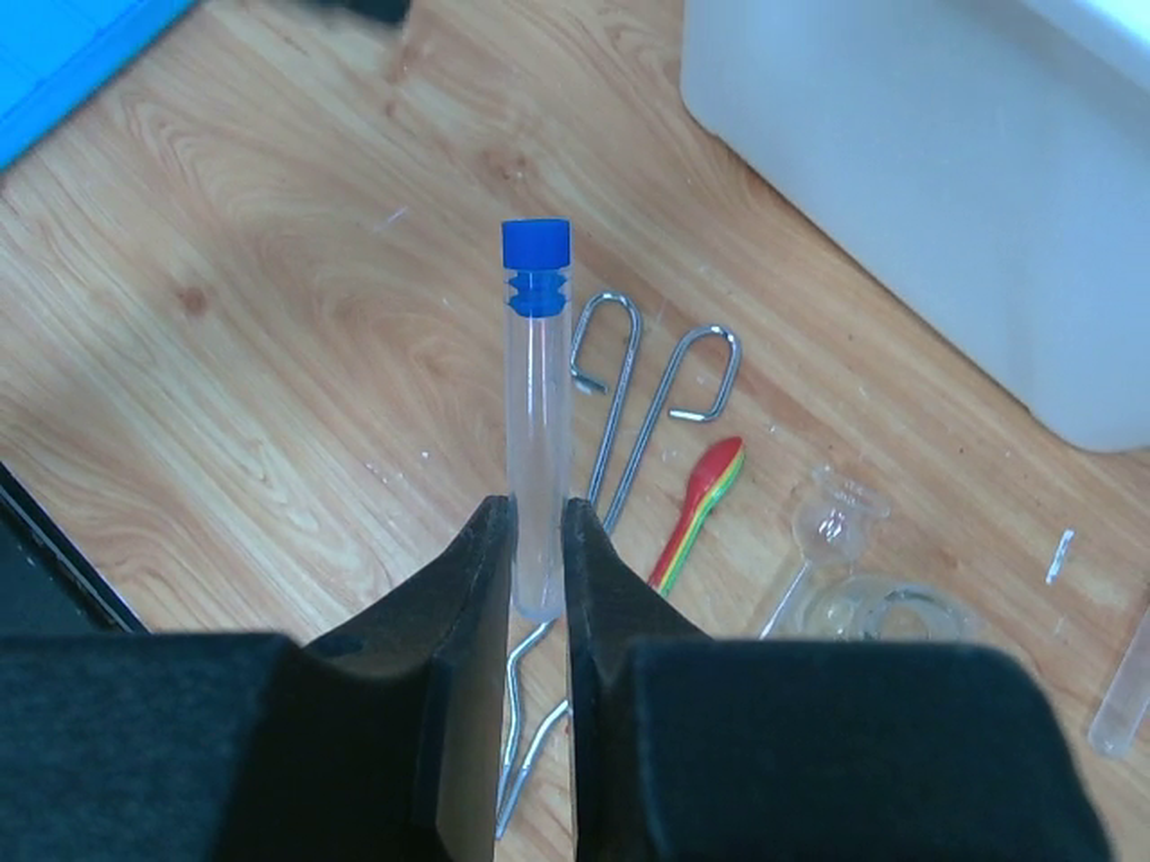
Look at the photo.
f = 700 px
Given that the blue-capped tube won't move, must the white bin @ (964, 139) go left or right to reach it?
Left.

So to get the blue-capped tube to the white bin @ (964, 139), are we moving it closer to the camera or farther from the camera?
Farther.

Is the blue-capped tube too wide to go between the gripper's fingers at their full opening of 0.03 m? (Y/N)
N.

